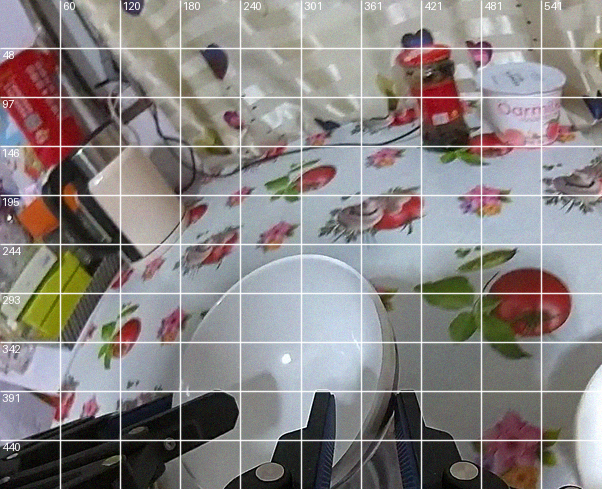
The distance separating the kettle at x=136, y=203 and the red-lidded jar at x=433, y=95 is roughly 0.449 metres.
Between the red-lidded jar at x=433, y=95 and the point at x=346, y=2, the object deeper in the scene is the point at x=346, y=2.
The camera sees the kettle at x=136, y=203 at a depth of 0.534 metres.
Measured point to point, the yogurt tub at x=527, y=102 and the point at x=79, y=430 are 0.473 metres apart.
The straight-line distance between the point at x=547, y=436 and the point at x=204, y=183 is 0.708 metres.
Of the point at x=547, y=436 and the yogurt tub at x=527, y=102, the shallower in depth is the point at x=547, y=436.
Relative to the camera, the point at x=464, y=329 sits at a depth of 0.243 metres.
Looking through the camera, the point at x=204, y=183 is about 0.725 metres away.
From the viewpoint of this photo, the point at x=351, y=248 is 0.367 metres away.
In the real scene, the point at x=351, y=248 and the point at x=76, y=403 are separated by 0.443 metres, point to point.
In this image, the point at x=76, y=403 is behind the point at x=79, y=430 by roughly 0.278 metres.
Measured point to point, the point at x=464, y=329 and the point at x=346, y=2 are 0.475 metres apart.
